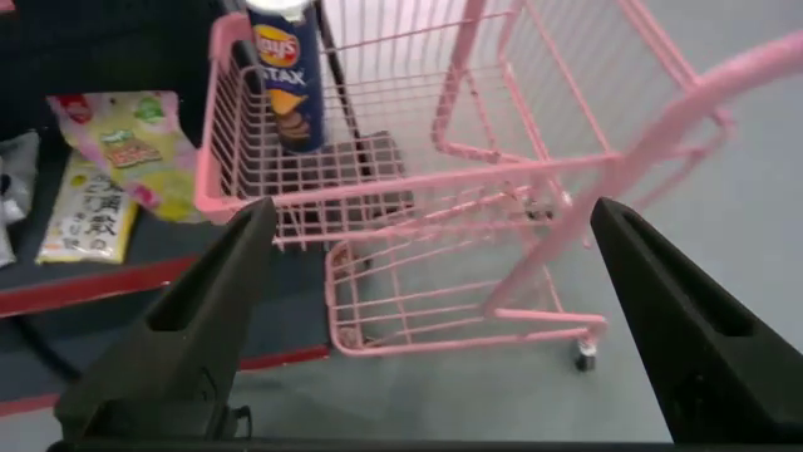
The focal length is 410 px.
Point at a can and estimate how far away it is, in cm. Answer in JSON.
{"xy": [282, 18], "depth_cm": 38.8}
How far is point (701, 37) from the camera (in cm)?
153.0
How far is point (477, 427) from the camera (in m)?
0.924
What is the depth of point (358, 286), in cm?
104.2
